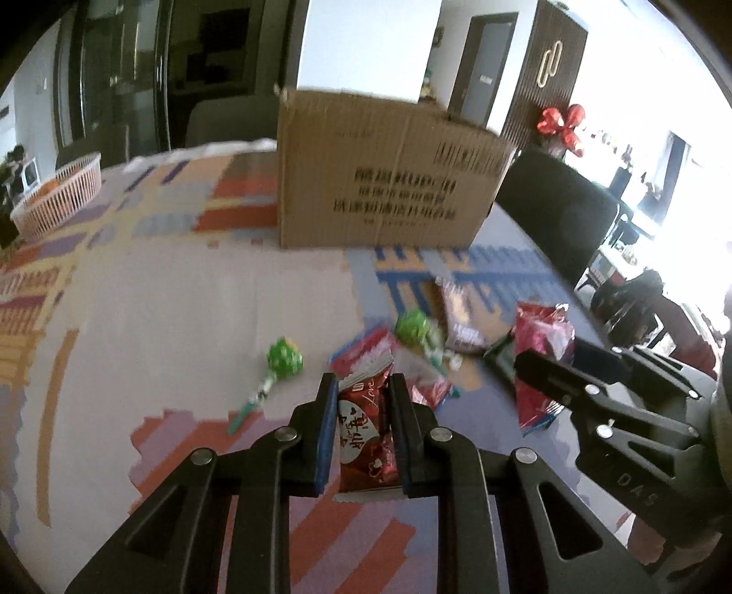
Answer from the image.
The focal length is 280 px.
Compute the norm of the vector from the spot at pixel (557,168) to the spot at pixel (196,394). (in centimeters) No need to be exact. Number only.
91
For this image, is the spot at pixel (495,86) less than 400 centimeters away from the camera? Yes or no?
Yes
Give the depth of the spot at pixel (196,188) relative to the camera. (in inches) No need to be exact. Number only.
14
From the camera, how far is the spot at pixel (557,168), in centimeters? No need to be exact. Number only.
58
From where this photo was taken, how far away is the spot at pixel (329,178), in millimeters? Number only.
221
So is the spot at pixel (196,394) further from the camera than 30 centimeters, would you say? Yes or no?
No
